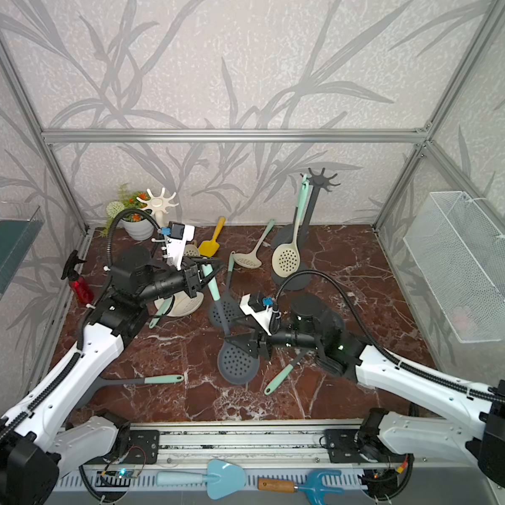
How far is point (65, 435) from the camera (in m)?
0.529
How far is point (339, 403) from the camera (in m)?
0.817
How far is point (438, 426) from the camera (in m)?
0.538
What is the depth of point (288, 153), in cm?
103.7
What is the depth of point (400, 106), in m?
0.911
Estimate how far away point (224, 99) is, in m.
0.896
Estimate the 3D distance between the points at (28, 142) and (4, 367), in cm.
64.5
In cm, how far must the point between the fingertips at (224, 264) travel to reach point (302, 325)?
20.1
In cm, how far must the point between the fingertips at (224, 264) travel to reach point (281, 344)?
20.5
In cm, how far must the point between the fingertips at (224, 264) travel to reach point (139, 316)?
21.1
